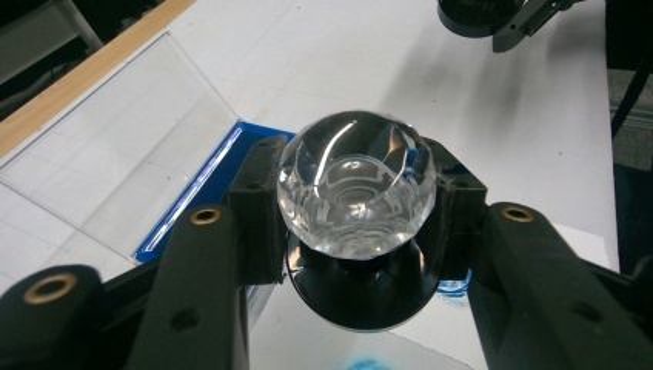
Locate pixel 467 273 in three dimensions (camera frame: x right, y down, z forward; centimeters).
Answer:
(3.9, 2.5, 9.2)

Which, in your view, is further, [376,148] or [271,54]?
[271,54]

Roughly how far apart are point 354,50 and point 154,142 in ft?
0.72

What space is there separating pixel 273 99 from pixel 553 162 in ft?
0.78

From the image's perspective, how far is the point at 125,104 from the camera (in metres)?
0.22

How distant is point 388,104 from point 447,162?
0.685 feet

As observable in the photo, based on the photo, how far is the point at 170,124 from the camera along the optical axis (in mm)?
314

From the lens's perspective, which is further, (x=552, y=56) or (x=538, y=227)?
(x=552, y=56)

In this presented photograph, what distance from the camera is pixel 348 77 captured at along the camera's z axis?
1.065 feet

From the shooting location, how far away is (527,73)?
0.975ft

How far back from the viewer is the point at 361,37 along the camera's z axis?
365 mm

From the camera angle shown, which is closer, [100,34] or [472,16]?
[472,16]

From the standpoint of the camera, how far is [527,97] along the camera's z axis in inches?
10.98

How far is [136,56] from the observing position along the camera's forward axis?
21.8cm

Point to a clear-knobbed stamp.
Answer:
(353, 185)

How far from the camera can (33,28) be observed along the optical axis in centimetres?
135.8

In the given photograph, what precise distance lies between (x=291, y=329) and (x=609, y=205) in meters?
0.21

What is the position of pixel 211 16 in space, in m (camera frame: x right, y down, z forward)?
(-0.151, -0.223, 0.440)
